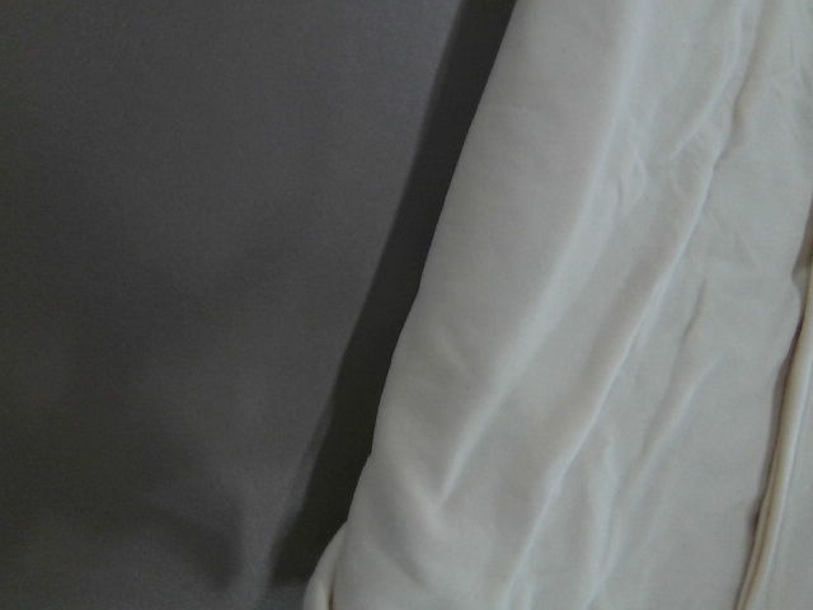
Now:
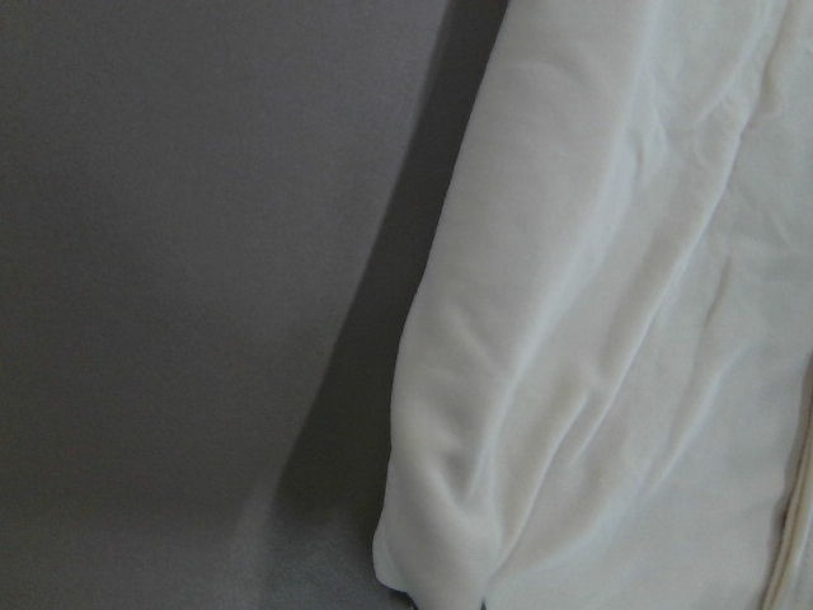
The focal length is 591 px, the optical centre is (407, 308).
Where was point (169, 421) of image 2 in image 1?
[193, 433]
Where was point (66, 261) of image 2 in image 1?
[102, 287]
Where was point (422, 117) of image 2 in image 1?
[424, 152]
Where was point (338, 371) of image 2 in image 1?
[346, 386]
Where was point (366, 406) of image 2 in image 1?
[372, 418]
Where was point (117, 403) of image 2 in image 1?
[146, 417]
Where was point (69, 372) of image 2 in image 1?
[103, 390]
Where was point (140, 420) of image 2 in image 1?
[167, 432]
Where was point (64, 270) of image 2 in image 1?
[99, 295]
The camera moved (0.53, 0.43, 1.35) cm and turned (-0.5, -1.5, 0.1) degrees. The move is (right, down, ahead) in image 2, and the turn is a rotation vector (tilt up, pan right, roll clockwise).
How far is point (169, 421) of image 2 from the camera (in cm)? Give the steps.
In image 1: (193, 433)
Lens distortion: small
With the camera's turn undone = (193, 433) rotated by (0.5, 1.5, -0.1) degrees = (211, 427)
Disparity in x = 211 - 169 = 42 px
Pixels from centre = 211 - 407 = -196 px
Depth = (focal length * move right - pixels from centre * move ahead) / disparity = (591 * 0.53 - (-196) * 1.35) / 42 = (313.23 - (-264.6)) / 42 = 577.83 / 42 = 13.8 cm
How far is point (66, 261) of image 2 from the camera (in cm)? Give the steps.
In image 1: (102, 287)
Lens distortion: small
With the camera's turn undone = (102, 287) rotated by (0.5, 1.5, -0.1) degrees = (121, 283)
Disparity in x = 121 - 66 = 55 px
Pixels from centre = 121 - 407 = -286 px
Depth = (focal length * move right - pixels from centre * move ahead) / disparity = (591 * 0.53 - (-286) * 1.35) / 55 = (313.23 - (-386.1)) / 55 = 699.33 / 55 = 12.7 cm
